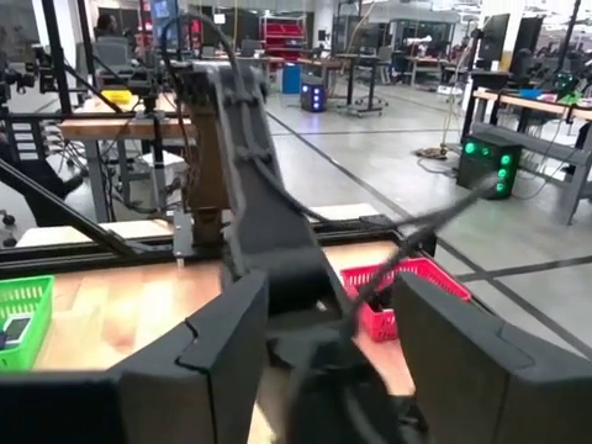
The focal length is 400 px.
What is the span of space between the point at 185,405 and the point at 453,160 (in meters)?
4.45

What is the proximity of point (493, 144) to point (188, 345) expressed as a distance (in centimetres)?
359.4

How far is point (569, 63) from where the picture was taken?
329.5cm

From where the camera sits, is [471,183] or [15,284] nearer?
[15,284]

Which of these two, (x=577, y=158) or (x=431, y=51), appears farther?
(x=431, y=51)

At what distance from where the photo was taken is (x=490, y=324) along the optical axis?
0.07m

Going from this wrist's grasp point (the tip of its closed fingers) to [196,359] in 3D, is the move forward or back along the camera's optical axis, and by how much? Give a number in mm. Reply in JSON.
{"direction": "back", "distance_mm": 47}

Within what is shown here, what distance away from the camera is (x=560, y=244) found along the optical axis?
2.63 m

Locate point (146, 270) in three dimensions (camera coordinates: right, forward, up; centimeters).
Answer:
(-25.2, 67.6, -8.2)

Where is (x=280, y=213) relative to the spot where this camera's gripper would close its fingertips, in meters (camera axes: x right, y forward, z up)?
(-0.023, 0.195, 0.024)

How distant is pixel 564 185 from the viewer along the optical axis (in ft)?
9.90

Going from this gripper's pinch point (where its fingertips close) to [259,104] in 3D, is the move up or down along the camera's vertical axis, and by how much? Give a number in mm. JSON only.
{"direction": "up", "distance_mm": 123}

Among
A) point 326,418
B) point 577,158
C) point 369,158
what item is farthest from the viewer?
point 369,158

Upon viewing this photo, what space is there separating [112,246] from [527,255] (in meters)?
2.52

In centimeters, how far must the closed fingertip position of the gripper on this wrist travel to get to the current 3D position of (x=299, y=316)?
16.7

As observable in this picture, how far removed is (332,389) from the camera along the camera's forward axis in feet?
0.67

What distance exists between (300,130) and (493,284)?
10.927ft

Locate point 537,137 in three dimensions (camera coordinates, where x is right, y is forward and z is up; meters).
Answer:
(1.934, 3.177, 0.678)

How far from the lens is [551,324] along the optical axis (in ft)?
6.17

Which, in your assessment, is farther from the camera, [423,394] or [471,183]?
[471,183]

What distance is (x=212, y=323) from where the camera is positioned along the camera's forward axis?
75 mm

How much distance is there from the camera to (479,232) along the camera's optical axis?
2.75 metres

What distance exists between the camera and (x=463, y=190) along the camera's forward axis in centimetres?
348.4

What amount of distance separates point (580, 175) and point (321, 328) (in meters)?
3.29

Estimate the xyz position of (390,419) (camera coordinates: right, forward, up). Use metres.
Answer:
(0.049, 0.208, -0.103)

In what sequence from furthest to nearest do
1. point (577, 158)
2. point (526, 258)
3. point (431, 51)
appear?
point (431, 51)
point (577, 158)
point (526, 258)

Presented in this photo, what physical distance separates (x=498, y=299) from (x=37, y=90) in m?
2.51
